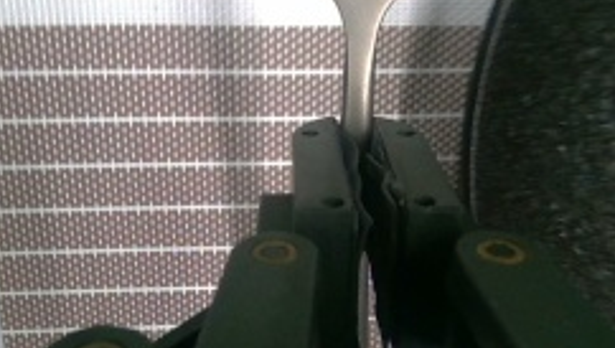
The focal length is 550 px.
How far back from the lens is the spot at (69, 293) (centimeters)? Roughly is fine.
17 cm
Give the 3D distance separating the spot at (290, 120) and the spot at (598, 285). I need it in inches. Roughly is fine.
4 in
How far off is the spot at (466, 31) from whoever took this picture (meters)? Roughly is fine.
0.15 m
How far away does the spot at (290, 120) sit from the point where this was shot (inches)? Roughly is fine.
6 in
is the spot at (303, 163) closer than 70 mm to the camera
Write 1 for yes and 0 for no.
0
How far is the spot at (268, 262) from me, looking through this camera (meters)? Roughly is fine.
0.07 m
